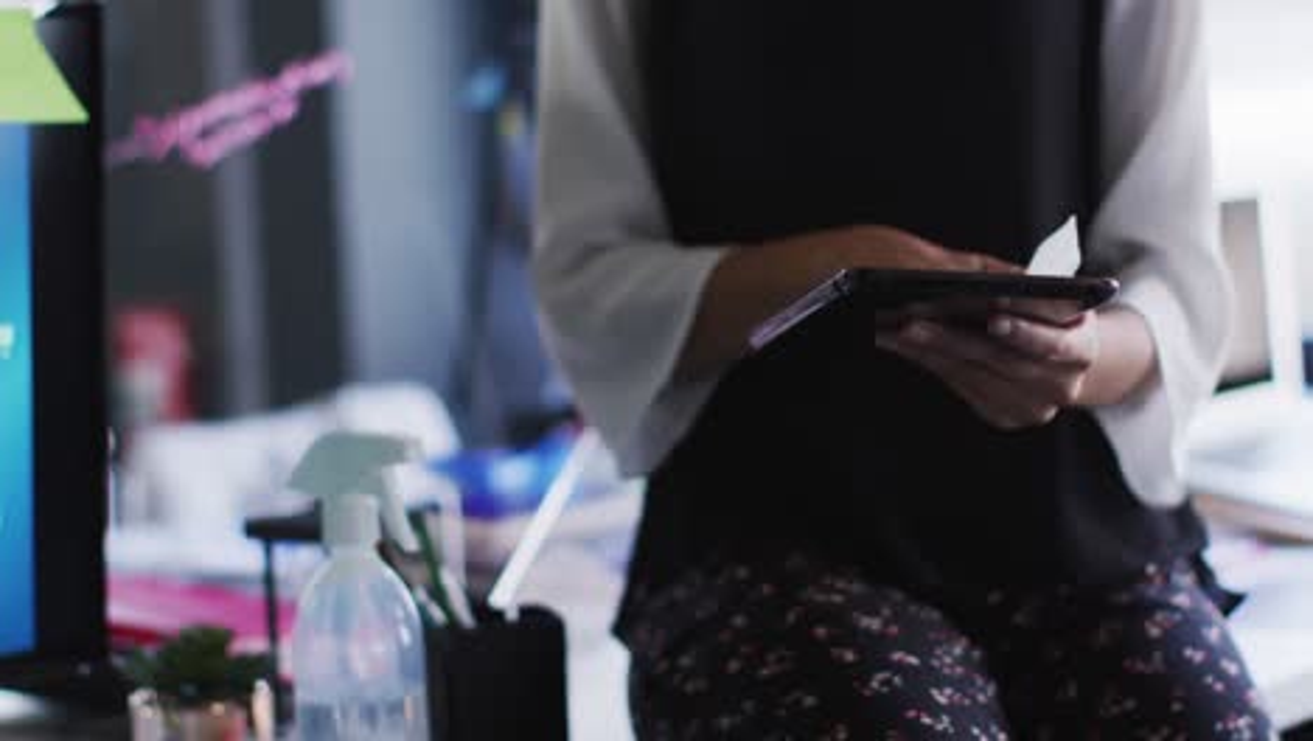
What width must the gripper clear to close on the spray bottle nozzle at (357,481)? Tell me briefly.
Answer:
Somewhere near 0.09 m.
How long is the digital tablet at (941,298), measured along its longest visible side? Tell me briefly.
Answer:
It's 0.22 m long.
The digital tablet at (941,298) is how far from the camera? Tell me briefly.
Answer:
Estimated at 1.77 m.
